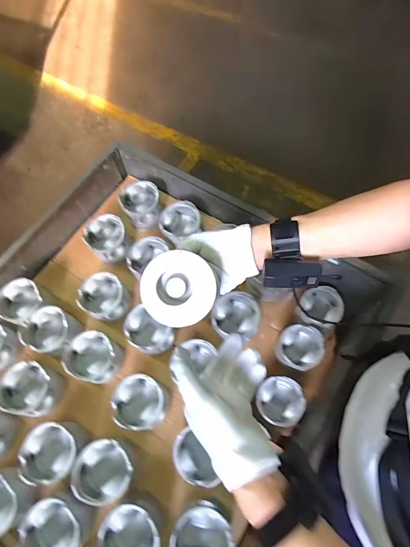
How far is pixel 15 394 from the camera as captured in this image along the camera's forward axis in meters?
0.627

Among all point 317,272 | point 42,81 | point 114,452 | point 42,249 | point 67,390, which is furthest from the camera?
point 42,81

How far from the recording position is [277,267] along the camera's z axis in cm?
39.9

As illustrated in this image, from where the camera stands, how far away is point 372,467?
325 millimetres

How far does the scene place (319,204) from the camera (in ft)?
4.881

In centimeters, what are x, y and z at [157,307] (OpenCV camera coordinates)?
(-5.8, 4.2, 39.0)

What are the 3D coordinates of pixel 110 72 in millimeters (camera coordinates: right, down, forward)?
(-522, -1110, 1780)

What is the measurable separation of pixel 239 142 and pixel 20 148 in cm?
112.3

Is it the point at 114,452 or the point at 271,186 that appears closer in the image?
the point at 114,452

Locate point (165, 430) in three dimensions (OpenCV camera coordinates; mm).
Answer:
(-78, 309, 636)

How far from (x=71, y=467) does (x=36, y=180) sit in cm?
149.0

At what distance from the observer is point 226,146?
1.812 meters

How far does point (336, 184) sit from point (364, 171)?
15.1cm

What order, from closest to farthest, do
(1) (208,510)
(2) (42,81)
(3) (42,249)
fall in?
1. (1) (208,510)
2. (3) (42,249)
3. (2) (42,81)

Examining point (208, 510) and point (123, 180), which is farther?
point (123, 180)

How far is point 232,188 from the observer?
157.4 centimetres

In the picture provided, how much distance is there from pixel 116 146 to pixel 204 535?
2.684 feet

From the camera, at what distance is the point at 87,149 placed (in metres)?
1.593

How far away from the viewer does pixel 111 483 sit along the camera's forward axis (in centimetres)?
52.9

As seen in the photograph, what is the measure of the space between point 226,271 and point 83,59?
202.0cm

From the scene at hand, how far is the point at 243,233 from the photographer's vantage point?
42.3 cm

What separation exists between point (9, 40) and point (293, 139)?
1.671 m

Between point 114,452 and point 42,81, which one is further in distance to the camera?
point 42,81
